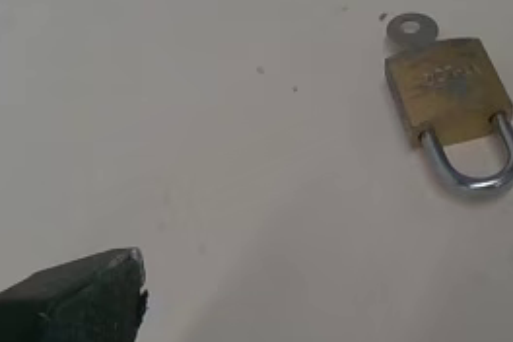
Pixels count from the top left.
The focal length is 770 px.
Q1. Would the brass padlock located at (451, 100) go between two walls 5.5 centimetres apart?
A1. Yes

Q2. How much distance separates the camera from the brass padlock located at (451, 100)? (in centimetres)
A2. 17.2

